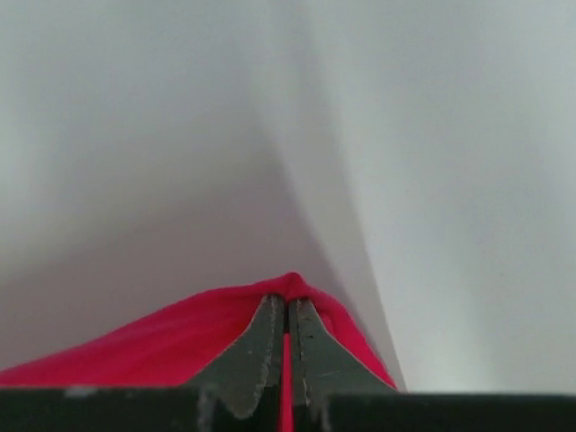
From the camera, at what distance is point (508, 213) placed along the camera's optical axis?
0.255 meters

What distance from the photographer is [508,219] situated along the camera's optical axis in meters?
0.256

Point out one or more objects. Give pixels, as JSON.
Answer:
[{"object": "red shirt", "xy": [137, 351]}]

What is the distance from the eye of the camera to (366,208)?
10.39 inches

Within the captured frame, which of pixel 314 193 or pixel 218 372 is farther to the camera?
pixel 314 193

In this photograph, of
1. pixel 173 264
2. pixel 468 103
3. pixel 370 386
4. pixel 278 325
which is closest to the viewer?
pixel 370 386

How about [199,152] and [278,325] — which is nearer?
[278,325]

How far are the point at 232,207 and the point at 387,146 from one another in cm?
9.0

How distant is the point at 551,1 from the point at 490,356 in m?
0.186

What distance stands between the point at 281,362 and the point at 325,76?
0.190 m

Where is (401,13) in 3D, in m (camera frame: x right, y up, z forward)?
(0.056, 0.099, 0.244)

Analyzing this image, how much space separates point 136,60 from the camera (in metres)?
0.264

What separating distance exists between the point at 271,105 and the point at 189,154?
0.053 metres

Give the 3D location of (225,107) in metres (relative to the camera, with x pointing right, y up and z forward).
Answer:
(-0.033, 0.057, 0.263)

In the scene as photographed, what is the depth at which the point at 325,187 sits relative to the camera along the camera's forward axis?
0.866 feet

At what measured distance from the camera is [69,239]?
288 mm

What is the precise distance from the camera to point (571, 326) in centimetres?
26.2

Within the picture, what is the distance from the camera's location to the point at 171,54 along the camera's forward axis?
0.261m
